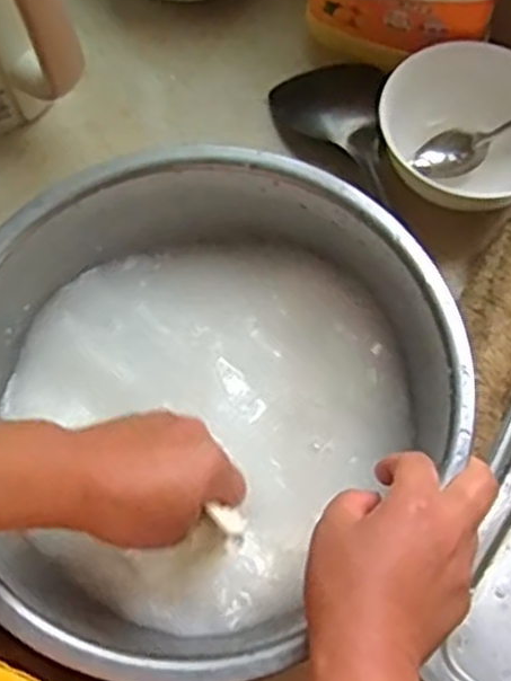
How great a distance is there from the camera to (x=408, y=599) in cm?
41.2

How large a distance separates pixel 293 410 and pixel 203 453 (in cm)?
10.1

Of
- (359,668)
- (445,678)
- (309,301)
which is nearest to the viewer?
(359,668)

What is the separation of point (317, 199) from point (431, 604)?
0.252m

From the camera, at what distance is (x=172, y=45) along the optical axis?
0.708 meters

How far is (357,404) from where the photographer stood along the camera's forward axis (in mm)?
554

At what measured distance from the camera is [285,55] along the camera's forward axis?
0.702 metres

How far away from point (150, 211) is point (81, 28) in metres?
0.234

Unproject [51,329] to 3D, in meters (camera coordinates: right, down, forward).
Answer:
(-0.132, -0.008, 0.567)

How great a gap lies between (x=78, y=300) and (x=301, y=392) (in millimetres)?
160

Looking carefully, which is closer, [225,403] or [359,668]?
[359,668]

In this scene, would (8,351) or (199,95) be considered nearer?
(8,351)

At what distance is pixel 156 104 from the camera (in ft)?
2.257

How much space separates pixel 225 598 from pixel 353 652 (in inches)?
5.78

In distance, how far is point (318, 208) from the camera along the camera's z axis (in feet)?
1.786

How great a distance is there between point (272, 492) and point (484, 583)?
14.6cm

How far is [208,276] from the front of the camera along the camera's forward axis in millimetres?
586

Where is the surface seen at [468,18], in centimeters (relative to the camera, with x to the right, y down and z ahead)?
(15.9, -24.0, 61.2)

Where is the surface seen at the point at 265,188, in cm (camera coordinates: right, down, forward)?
(0.6, -9.8, 54.5)

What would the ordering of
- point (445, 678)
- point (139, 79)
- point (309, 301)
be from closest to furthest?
point (445, 678)
point (309, 301)
point (139, 79)

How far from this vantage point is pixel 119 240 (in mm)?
582

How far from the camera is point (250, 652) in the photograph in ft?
1.454

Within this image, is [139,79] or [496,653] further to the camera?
[139,79]
